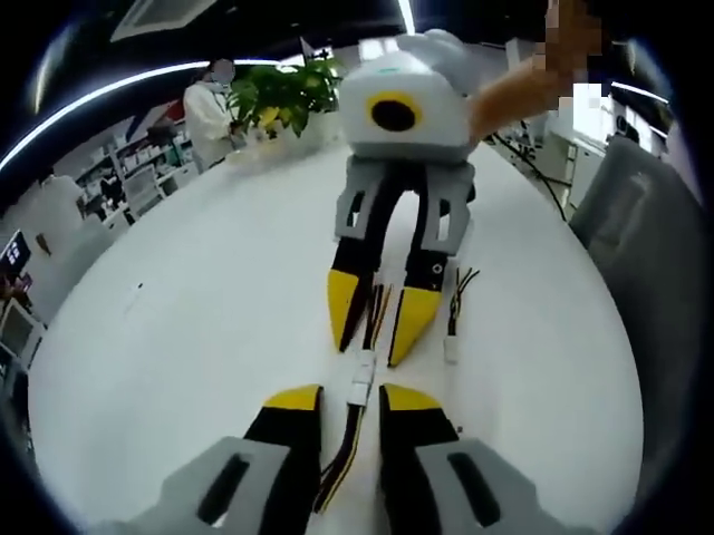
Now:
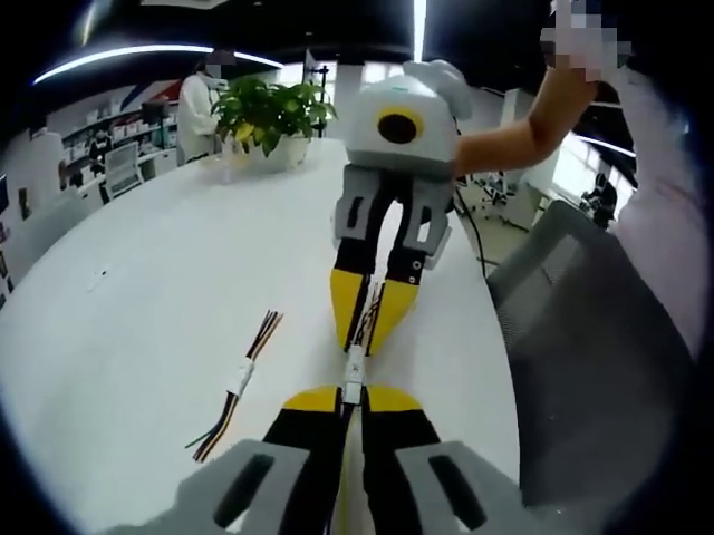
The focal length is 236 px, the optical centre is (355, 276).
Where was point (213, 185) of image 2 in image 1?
[246, 177]
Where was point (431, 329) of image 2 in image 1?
[545, 280]
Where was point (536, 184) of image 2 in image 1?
[560, 133]
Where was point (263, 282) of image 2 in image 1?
hidden
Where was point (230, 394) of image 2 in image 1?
[347, 409]
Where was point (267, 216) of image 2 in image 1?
[321, 191]
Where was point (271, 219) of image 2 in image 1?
[327, 192]
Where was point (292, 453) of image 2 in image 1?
on the gripper
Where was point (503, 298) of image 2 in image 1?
[589, 242]
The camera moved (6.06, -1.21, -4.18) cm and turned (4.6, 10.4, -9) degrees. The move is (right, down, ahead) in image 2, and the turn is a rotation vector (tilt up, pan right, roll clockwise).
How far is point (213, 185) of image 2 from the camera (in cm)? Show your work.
In image 1: (246, 177)
Lens distortion: too large to triangulate
Estimated depth ≈ 55.1 cm
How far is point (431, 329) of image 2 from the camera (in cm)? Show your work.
In image 1: (545, 280)
Lens distortion: too large to triangulate
Estimated depth ≈ 23.3 cm
